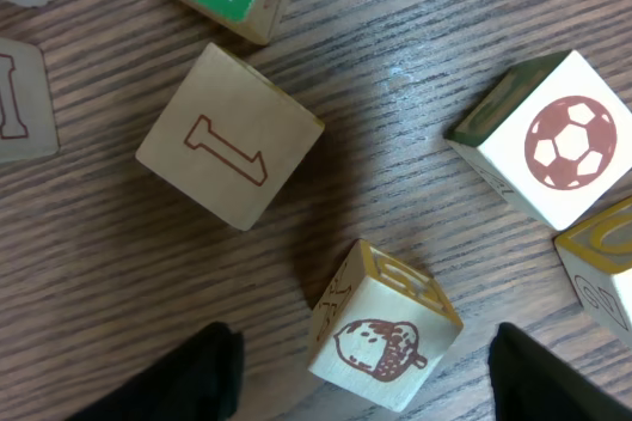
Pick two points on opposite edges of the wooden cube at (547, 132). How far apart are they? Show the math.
Actual span ≈ 3.8 cm
Endpoints: (499, 84), (606, 191)
Apparent span = √((606 - 499)² + (191 - 84)²) = 151 px
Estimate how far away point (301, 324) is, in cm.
13.0
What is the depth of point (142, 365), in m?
0.132
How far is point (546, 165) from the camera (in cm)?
8.9
